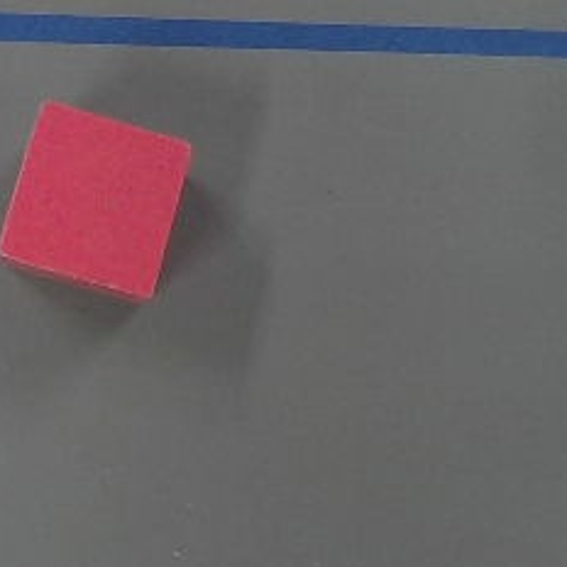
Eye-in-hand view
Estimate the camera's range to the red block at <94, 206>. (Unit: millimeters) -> 350
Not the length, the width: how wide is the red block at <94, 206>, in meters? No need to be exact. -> 0.05
